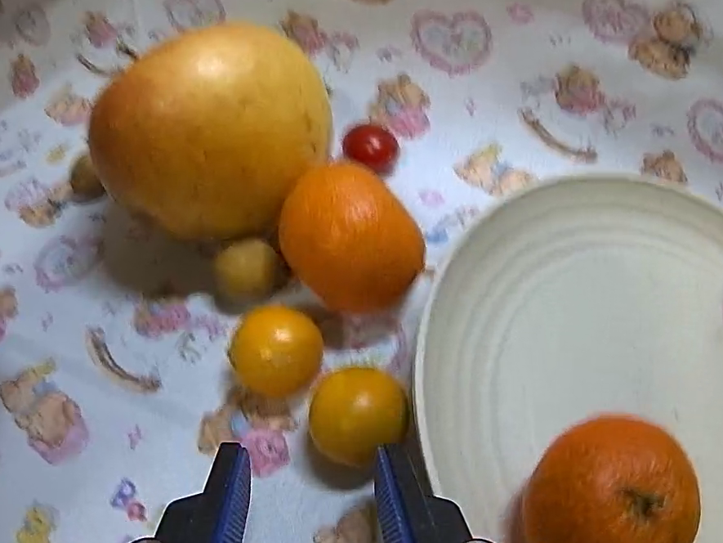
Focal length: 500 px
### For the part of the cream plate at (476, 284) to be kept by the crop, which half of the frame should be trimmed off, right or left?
left

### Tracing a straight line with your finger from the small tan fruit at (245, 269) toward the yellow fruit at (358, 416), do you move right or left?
right

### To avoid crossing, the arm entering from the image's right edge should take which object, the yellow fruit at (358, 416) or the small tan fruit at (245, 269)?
the yellow fruit

